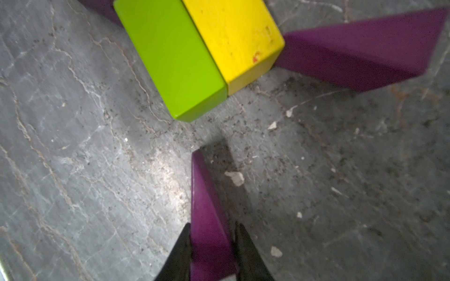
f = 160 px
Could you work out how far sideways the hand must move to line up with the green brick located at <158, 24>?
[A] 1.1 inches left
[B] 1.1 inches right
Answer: [A] 1.1 inches left
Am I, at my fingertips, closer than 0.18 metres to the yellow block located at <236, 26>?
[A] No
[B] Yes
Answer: [B] Yes
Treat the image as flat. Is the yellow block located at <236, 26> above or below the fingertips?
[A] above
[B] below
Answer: [A] above
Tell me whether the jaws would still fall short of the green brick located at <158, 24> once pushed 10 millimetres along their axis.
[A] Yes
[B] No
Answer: [A] Yes
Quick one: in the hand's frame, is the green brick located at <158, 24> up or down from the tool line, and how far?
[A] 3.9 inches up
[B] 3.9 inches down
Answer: [A] 3.9 inches up
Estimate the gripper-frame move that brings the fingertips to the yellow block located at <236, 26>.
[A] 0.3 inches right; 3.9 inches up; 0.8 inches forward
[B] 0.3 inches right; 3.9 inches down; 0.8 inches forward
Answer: [A] 0.3 inches right; 3.9 inches up; 0.8 inches forward
